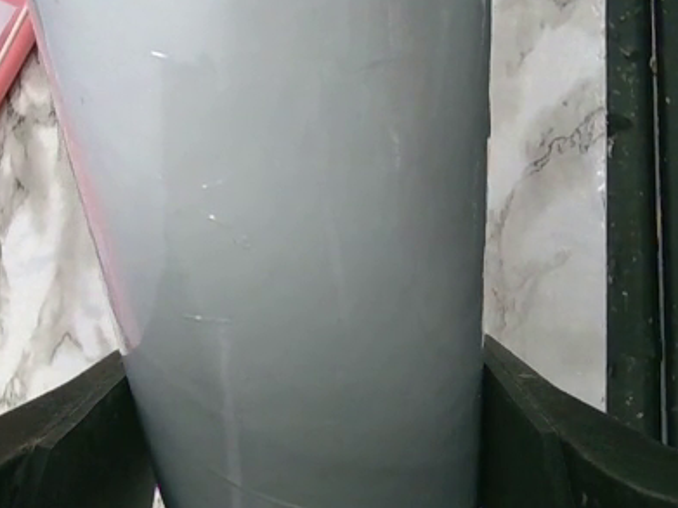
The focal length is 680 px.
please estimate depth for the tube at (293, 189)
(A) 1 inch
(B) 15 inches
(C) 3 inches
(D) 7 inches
C
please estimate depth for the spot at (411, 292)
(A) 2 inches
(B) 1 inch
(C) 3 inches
C
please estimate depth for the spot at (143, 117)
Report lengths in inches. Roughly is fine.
3 inches
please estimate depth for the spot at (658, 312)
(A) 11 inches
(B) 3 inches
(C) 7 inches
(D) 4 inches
A
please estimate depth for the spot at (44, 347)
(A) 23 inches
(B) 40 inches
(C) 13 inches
C
